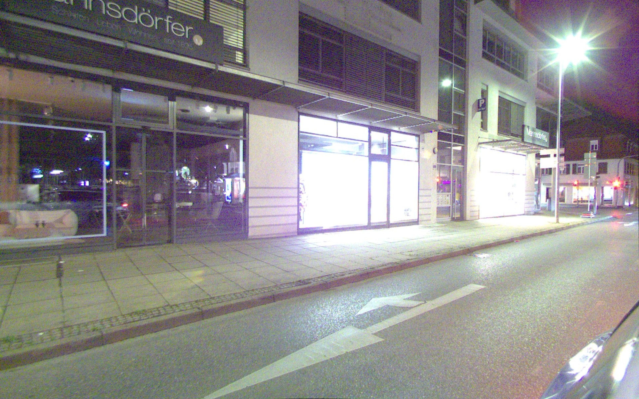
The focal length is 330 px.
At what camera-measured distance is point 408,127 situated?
1276 cm

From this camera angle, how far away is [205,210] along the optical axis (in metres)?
9.10

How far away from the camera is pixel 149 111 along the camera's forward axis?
9.76 meters

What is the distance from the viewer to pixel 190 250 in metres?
6.82

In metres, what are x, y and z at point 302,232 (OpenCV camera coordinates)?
(-0.40, 1.04, 9.79)

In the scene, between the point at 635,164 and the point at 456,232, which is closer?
the point at 456,232

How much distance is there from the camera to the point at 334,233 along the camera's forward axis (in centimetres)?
1003

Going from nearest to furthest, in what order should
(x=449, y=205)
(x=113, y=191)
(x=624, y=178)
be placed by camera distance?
(x=113, y=191) < (x=449, y=205) < (x=624, y=178)

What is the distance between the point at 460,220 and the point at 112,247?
13279mm

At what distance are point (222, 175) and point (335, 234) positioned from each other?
4967 mm

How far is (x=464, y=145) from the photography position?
1602 centimetres

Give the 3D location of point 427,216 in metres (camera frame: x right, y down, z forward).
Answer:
(4.65, 0.84, 13.74)

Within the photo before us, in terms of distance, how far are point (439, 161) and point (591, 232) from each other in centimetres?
680

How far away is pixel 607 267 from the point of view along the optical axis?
6725 millimetres

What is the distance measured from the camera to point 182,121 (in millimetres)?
10656

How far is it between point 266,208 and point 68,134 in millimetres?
10882

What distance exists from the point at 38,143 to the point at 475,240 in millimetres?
19021

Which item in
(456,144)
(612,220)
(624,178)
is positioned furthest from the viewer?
(624,178)

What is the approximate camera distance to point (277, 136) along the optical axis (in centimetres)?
921

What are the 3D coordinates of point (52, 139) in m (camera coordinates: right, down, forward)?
(-11.75, -2.41, 14.79)

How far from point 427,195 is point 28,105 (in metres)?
13.6

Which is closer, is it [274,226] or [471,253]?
[471,253]

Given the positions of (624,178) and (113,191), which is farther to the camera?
(624,178)
